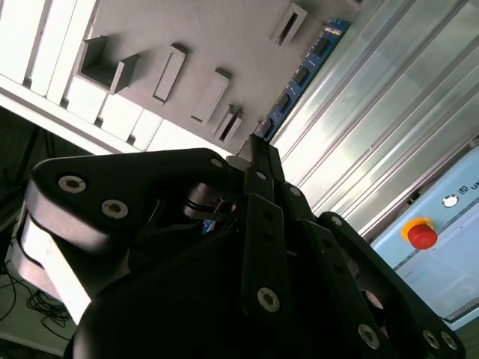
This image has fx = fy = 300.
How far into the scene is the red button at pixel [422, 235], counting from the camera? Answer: Around 33.5 centimetres
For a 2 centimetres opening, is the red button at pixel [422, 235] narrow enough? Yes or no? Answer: No
